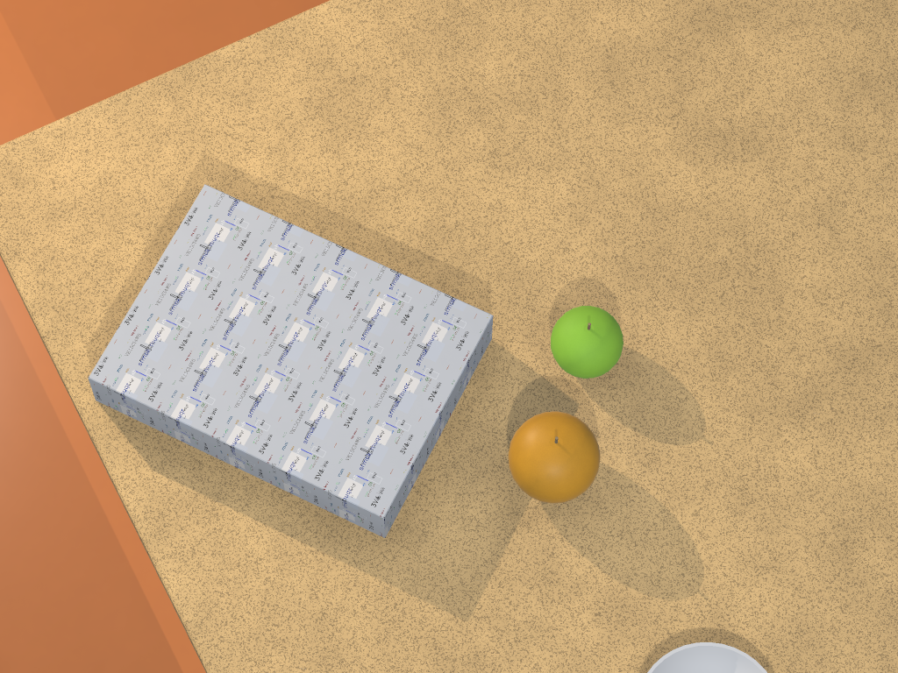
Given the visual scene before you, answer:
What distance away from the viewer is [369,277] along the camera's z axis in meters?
2.17

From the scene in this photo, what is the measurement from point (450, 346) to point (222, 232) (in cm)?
23.1

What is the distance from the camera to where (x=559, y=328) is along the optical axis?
7.071 ft

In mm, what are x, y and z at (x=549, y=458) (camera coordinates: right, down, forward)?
(85, 104, 2082)

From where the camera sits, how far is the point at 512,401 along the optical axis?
217.9cm

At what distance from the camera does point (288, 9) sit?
3.09 m

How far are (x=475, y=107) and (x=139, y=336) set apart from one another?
39.7cm

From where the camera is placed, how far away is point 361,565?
2.12m

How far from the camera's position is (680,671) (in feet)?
6.80

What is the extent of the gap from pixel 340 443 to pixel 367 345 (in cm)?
9.4

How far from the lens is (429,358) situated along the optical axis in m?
2.14

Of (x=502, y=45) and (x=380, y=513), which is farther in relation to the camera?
(x=502, y=45)

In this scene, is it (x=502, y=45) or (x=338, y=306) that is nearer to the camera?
(x=338, y=306)

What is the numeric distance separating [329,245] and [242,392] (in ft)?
0.52

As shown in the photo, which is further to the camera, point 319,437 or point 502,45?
point 502,45

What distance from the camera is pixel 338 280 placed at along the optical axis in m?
2.17

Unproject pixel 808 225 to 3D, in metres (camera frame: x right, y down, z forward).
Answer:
(0.330, -0.102, 2.250)

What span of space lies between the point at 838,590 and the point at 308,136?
0.64 m

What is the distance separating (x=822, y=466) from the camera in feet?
7.08

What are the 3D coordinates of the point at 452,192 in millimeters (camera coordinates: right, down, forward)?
(3, -133, 2262)

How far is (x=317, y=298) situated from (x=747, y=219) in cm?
40.9
